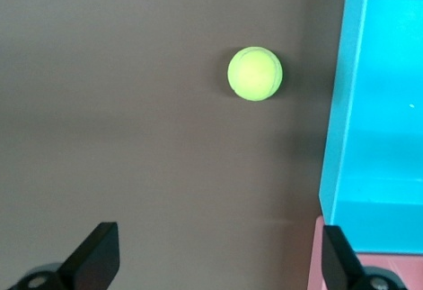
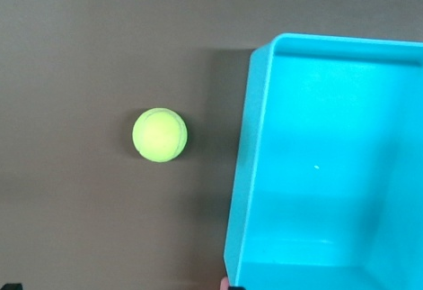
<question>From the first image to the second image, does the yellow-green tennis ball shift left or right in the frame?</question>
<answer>Left</answer>
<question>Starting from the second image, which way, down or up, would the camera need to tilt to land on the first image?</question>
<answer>Down</answer>
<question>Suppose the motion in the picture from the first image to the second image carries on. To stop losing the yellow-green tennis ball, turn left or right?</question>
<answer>Left</answer>
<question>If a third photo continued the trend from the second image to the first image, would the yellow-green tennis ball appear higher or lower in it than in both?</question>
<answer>Higher</answer>
